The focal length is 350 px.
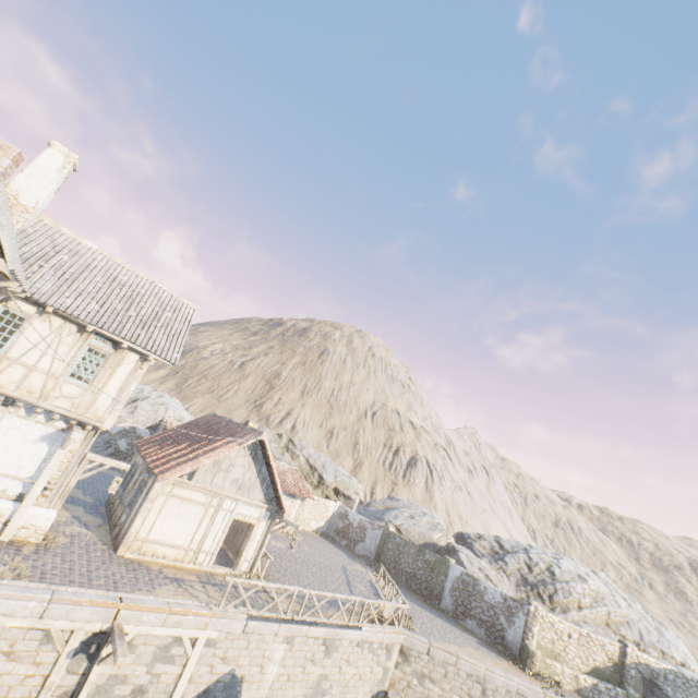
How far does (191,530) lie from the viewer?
47.9 ft

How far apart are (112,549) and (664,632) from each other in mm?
39735

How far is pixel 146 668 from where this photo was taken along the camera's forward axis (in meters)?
10.4

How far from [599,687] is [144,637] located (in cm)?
2421

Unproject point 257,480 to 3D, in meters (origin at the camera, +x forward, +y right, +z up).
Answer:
(16.27, -4.24, -6.13)

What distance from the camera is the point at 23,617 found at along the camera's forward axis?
28.6 ft

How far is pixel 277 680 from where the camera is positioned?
42.6 ft

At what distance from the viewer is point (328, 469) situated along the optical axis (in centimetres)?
3881

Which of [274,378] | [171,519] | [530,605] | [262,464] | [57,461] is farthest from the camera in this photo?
[274,378]

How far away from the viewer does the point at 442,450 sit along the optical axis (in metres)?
75.8

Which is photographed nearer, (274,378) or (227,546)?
(227,546)

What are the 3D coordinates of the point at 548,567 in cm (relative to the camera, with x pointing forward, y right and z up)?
(2988, 1704, -1872)

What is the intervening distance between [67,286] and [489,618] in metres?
28.7

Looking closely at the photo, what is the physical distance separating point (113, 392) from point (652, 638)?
39.7 m

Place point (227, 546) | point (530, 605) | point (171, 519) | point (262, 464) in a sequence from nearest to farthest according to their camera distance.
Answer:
point (171, 519) < point (262, 464) < point (227, 546) < point (530, 605)

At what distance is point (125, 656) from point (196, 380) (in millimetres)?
63198

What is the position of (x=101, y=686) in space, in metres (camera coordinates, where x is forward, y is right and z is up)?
(9.75, -6.90, -9.43)

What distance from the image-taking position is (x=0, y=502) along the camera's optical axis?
11102 millimetres

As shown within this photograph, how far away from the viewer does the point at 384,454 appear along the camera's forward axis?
2514 inches

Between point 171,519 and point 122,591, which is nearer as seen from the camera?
point 122,591

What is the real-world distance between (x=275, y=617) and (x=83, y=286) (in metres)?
14.3

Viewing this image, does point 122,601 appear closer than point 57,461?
Yes

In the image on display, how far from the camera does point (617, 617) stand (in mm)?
27250
